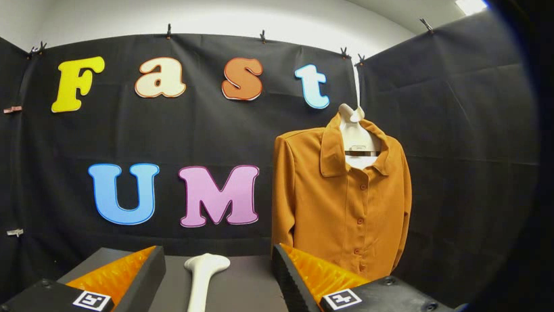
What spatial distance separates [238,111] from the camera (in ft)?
3.290

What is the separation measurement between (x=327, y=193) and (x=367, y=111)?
1.048 meters

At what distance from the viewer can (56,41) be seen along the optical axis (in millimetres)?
581

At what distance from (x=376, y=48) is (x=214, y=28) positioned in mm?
1285

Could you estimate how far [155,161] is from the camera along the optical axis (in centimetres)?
82.4

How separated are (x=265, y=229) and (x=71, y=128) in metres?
1.046

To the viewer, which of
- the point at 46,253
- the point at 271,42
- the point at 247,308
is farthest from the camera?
the point at 271,42

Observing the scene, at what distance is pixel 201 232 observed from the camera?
0.890m

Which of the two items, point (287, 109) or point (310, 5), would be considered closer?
point (287, 109)

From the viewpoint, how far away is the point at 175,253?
83.2 cm

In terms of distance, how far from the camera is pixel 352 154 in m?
0.536

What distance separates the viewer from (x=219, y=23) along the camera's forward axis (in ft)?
3.336

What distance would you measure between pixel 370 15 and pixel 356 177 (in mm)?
1993

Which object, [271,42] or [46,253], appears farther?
[271,42]

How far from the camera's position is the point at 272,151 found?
104.9 centimetres

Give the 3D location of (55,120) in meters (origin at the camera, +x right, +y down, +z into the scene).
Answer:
(-0.942, -0.189, 0.585)

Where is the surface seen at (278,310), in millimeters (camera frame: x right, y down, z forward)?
(30, 352, 343)
